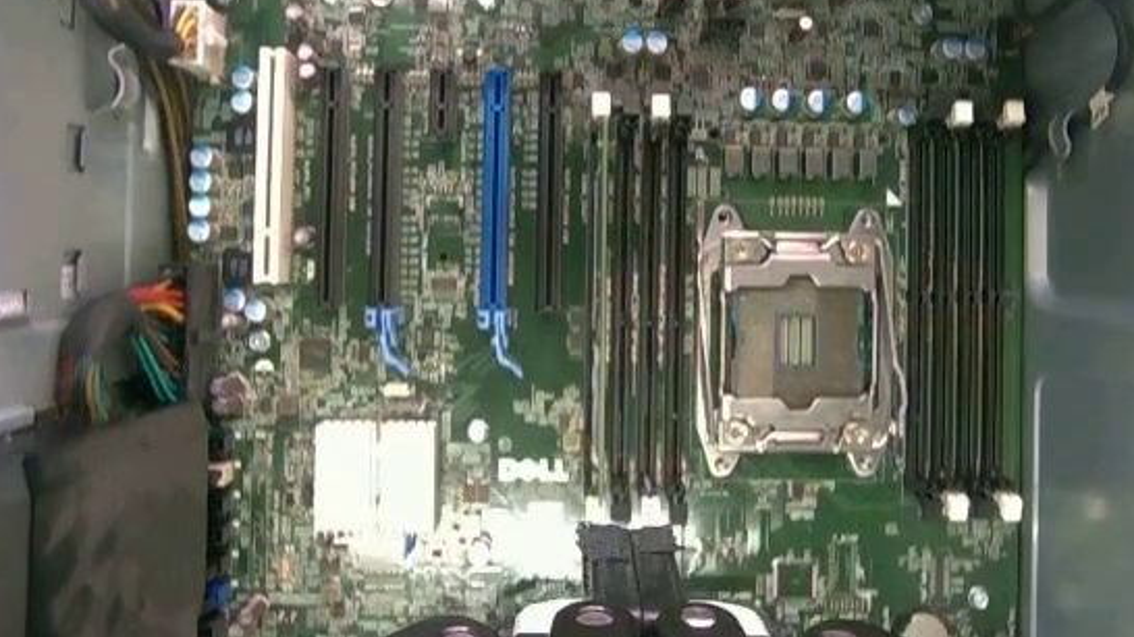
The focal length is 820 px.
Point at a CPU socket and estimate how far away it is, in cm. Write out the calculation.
Pixel: (800, 374)
Endpoints: (799, 233), (799, 453)
Apparent size = 453 - 233 = 220 px
Physical size ≈ 8.4 cm
Distance = focal length × physical size / apparent size = 820 × 8.4 / 220 = 31.3 cm
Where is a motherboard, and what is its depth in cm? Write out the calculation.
Pixel: (624, 243)
Endpoints: (220, 315), (1018, 298)
Apparent size = √((1018 - 220)² + (315 - 298)²) = 798 px
Physical size ≈ 30.4 cm
Distance = focal length × physical size / apparent size = 820 × 30.4 / 798 = 31.2 cm
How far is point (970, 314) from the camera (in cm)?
31.6
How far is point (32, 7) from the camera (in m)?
0.226
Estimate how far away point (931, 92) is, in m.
0.320
